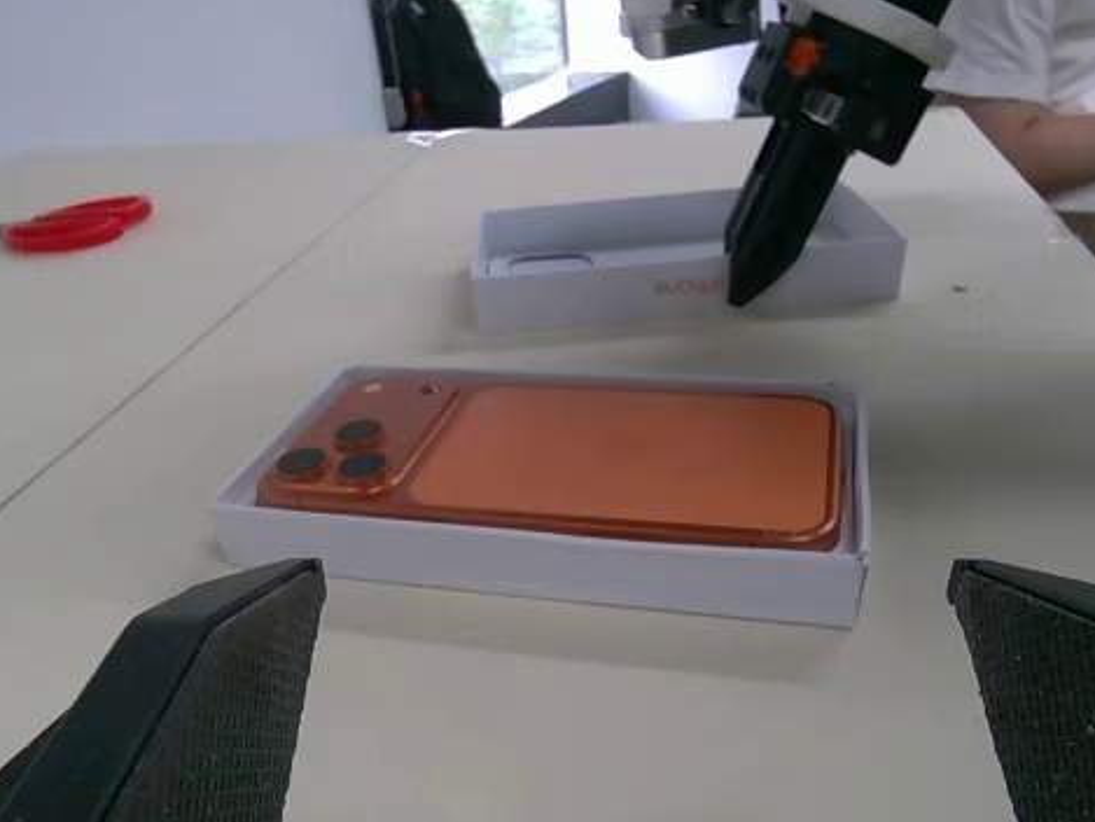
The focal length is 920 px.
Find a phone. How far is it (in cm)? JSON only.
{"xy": [561, 456], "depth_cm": 25.7}
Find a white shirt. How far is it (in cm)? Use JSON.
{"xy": [1070, 26], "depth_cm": 98.4}
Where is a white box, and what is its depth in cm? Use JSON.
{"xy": [764, 584], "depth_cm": 21.8}
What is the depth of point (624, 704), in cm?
20.4
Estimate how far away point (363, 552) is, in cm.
24.5
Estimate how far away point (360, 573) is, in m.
0.250
